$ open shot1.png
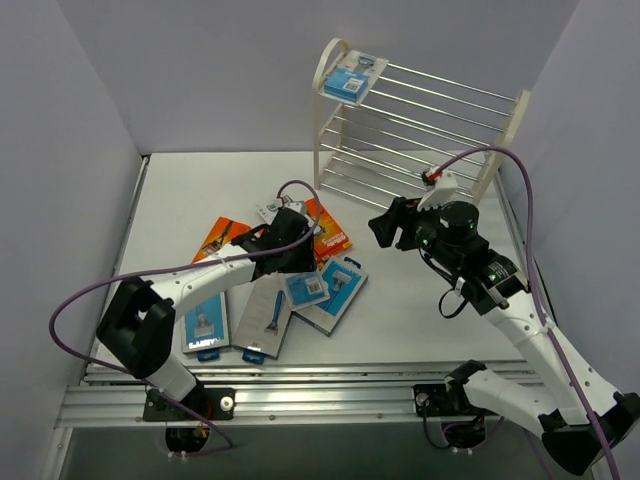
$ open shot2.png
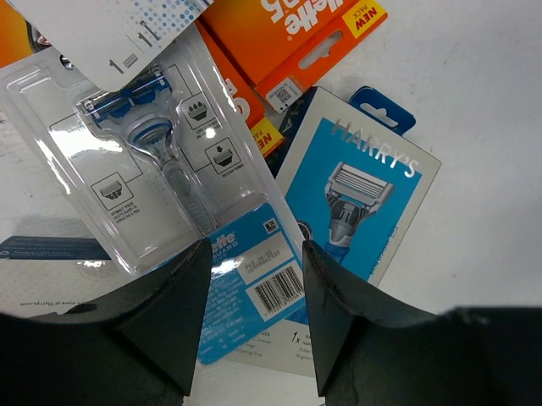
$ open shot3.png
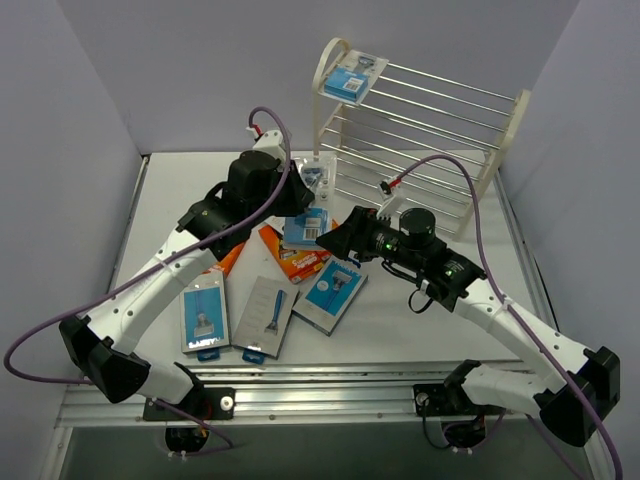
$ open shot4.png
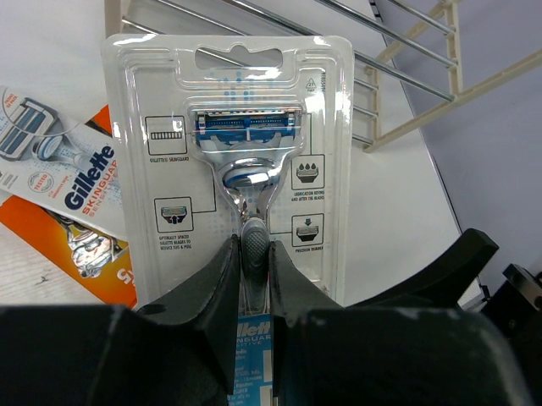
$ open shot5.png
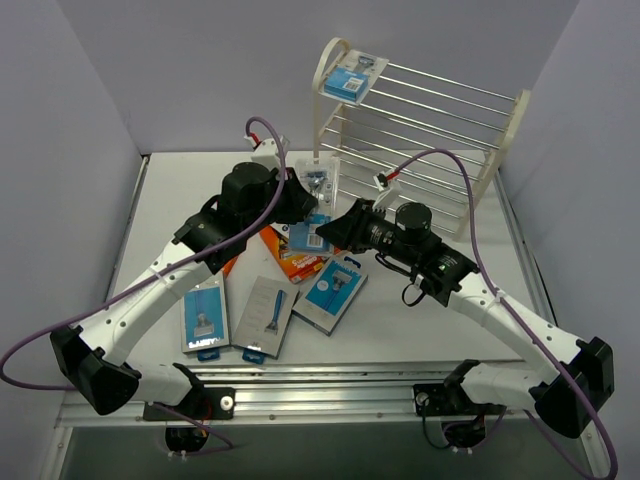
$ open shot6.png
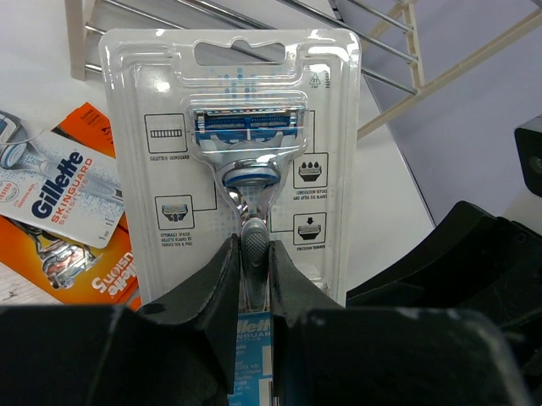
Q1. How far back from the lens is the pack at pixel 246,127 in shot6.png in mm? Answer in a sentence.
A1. By my estimate, the pack at pixel 246,127 in shot6.png is 134mm from the camera.

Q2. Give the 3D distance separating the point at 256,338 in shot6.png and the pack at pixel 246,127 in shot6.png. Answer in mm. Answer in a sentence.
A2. Between the point at 256,338 in shot6.png and the pack at pixel 246,127 in shot6.png, the distance is 93mm.

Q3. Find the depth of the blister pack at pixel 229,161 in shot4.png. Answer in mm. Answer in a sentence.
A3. The estimated depth of the blister pack at pixel 229,161 in shot4.png from the camera is 136mm.

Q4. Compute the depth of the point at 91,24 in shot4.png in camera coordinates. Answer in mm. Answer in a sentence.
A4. Seen from the camera, the point at 91,24 in shot4.png lies at a depth of 457mm.

